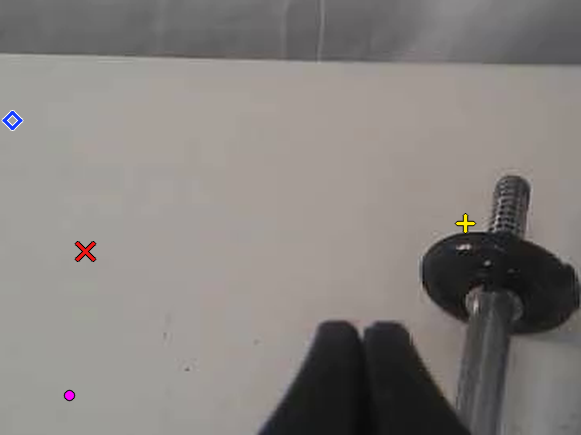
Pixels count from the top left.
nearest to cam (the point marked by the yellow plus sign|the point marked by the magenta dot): The point marked by the magenta dot
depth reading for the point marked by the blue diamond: 0.624 metres
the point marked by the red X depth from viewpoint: 0.522 metres
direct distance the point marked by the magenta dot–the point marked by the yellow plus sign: 0.288 metres
